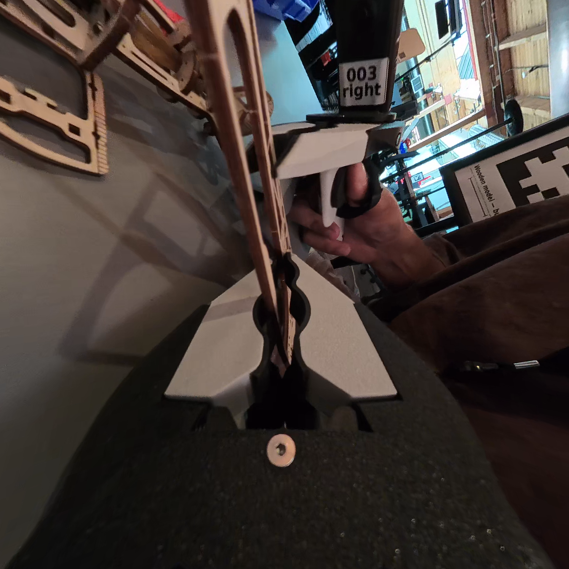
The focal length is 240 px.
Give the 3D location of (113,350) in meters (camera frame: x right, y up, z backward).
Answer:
(-0.064, -0.025, -0.089)

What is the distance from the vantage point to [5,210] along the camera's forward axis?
0.08 m

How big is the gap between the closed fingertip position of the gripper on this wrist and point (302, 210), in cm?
7.9

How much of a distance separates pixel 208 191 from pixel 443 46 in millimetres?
2729

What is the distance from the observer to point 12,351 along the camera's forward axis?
2.73 inches

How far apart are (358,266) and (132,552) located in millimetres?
2974

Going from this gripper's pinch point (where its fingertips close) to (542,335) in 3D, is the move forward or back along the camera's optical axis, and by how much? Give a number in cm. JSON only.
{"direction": "forward", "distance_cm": 4.8}

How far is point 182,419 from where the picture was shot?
2.30 inches

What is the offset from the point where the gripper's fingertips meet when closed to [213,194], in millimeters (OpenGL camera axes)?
(-47, 45, -5)

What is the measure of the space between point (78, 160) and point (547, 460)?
0.31 metres

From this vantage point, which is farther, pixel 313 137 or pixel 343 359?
pixel 313 137

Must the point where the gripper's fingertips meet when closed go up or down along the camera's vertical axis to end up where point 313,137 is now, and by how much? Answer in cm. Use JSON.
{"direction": "up", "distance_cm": 5.9}

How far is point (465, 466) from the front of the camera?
5.1cm

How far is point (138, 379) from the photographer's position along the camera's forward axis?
0.222ft

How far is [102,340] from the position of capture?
87mm

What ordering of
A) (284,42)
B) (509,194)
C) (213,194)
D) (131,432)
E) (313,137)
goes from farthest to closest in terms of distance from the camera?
(509,194), (284,42), (213,194), (313,137), (131,432)

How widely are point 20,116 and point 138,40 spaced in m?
0.06

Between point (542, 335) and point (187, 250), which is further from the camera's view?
point (542, 335)

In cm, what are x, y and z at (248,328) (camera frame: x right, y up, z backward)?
(-1.3, -1.6, -8.5)

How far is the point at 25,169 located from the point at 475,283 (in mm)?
340

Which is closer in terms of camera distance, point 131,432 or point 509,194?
point 131,432

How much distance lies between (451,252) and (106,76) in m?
0.38

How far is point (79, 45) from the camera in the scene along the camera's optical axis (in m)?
0.09

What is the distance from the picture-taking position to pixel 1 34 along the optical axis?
87 mm

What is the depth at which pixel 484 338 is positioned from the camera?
22.2 cm

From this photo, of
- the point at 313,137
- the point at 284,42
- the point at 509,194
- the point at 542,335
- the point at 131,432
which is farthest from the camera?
the point at 509,194

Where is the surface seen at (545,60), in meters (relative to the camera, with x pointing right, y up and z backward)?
(3.961, 3.399, -3.624)
